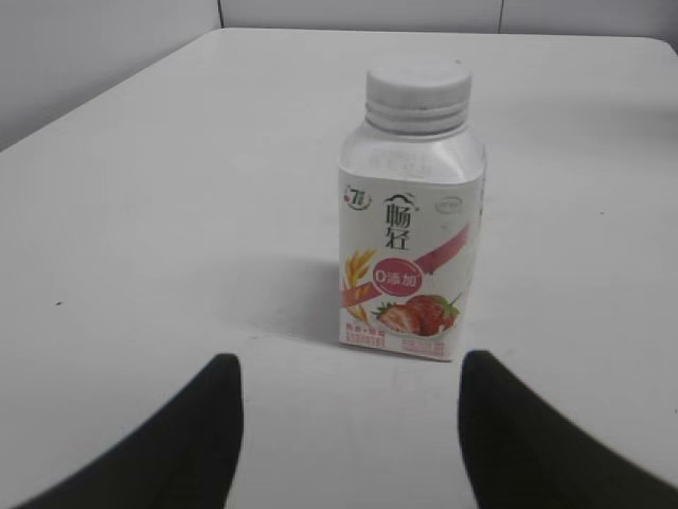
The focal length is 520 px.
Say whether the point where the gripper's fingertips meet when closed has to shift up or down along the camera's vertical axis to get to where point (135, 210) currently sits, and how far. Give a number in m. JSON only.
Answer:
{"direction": "up", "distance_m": 0.052}

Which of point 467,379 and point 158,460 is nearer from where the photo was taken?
point 158,460

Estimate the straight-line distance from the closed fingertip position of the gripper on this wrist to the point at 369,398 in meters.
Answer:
0.110

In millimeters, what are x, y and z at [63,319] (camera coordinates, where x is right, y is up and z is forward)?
(-140, -40, 264)

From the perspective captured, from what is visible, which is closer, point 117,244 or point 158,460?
point 158,460

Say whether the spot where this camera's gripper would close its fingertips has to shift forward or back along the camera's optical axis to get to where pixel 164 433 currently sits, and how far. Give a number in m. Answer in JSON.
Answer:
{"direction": "back", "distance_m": 0.036}

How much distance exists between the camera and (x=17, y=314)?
0.266 m

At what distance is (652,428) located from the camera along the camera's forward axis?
21.5cm

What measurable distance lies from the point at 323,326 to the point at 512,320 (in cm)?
9.6

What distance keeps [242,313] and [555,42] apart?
608 mm

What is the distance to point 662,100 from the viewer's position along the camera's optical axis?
529mm

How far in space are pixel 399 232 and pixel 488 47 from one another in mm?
538

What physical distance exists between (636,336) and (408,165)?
0.155 m

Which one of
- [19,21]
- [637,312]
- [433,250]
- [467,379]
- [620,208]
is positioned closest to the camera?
[467,379]

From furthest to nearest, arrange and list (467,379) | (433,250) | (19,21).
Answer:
(19,21) > (433,250) > (467,379)

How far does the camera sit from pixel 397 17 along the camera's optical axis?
737 millimetres

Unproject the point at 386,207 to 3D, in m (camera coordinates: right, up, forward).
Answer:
(0.017, 0.013, 0.202)

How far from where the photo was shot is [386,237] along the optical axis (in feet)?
0.687

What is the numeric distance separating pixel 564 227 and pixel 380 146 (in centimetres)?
19.4

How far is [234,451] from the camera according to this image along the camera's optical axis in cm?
10.8

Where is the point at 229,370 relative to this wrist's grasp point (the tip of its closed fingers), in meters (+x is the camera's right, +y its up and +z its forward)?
(-0.025, 0.006, -0.014)

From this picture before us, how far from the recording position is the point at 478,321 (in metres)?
0.263

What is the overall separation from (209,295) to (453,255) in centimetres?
14.0

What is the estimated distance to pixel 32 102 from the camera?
49.8cm

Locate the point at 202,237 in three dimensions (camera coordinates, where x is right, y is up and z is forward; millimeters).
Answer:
(-88, 2, 329)

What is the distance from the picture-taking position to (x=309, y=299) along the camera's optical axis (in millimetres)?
277

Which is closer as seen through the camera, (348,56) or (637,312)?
(637,312)
